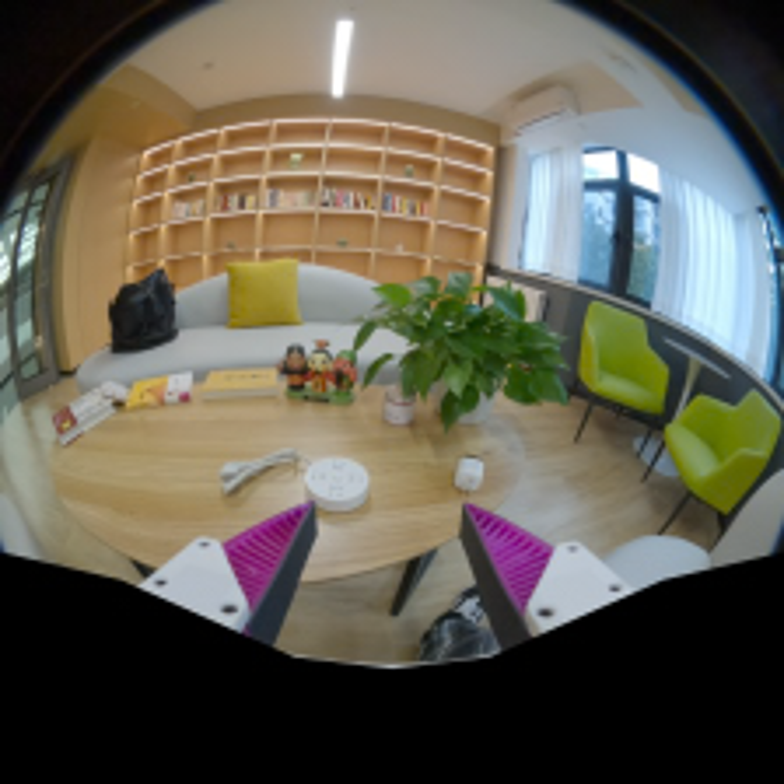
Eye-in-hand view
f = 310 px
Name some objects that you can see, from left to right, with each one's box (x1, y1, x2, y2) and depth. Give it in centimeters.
- light gray sofa: [77, 266, 406, 392]; 159.2 cm
- wooden bookshelf: [126, 119, 494, 287]; 255.1 cm
- yellow book: [203, 368, 276, 399]; 74.2 cm
- yellow pillow: [228, 259, 301, 329]; 141.3 cm
- colorful figurine: [276, 343, 308, 392]; 70.9 cm
- round white power strip: [304, 458, 371, 511]; 43.9 cm
- colorful figurine: [304, 340, 332, 396]; 71.4 cm
- colorful figurine: [332, 350, 357, 396]; 70.5 cm
- green potted plant: [354, 273, 567, 430]; 51.7 cm
- small white jar: [385, 385, 416, 424]; 65.2 cm
- white plug adapter: [455, 455, 483, 490]; 47.3 cm
- green chair: [574, 301, 668, 441]; 159.6 cm

